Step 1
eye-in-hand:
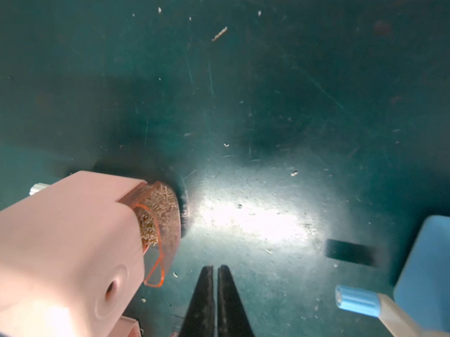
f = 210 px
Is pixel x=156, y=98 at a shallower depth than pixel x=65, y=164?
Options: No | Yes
Yes

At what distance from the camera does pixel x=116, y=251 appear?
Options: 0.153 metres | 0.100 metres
0.100 metres

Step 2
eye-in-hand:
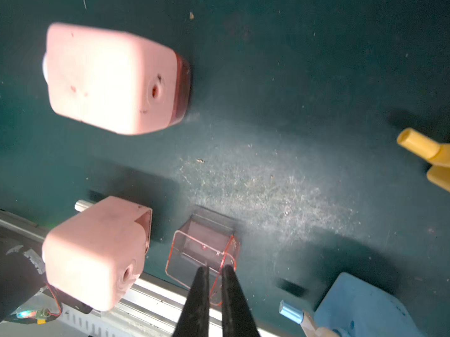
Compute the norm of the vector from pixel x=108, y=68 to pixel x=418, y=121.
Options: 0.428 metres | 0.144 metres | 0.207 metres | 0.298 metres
0.207 metres

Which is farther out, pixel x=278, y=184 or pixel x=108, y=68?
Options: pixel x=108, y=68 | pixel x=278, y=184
pixel x=278, y=184

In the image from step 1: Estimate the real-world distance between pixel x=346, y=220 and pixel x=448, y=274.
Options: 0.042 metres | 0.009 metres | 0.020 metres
0.042 metres

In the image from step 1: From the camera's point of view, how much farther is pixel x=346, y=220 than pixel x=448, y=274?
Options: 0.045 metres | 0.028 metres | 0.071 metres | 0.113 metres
0.028 metres

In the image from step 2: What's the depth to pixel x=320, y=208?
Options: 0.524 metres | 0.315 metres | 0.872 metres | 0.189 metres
0.189 metres

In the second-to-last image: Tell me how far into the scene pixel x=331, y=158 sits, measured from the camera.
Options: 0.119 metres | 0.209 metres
0.119 metres

